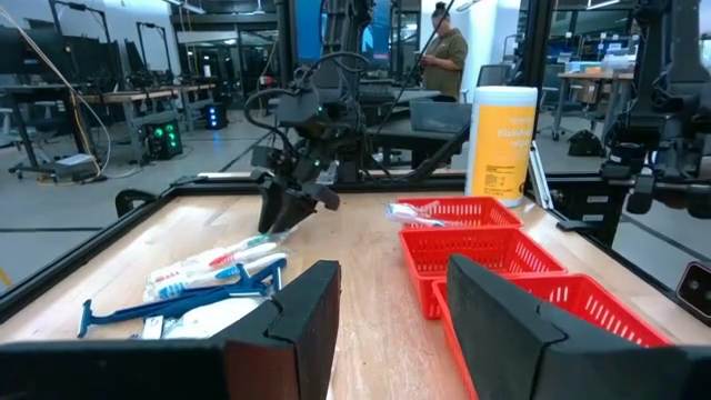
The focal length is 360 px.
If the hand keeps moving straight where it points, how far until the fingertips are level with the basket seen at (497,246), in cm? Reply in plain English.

The gripper's remaining advance to be level with the basket seen at (497,246) is 31.5 centimetres.

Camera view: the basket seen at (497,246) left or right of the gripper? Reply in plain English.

The basket seen at (497,246) is positioned to the gripper's right.

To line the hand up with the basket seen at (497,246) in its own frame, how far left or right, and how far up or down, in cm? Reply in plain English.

The sideways and vertical offset from the gripper's axis to the basket seen at (497,246) is 16.5 centimetres to the right and 15.1 centimetres down.

